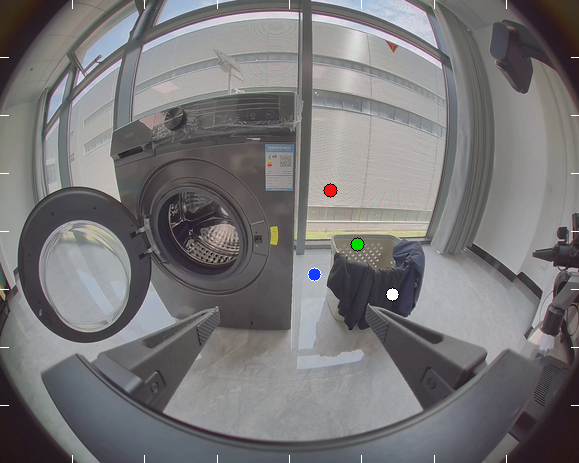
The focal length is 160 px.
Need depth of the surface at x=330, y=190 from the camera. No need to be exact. Approx. 119 centimetres
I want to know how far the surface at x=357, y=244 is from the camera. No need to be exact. Approx. 76 centimetres
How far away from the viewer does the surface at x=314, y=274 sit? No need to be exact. Approx. 101 centimetres
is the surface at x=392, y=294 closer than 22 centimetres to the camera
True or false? False
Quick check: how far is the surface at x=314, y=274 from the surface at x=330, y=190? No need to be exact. Approx. 65 centimetres
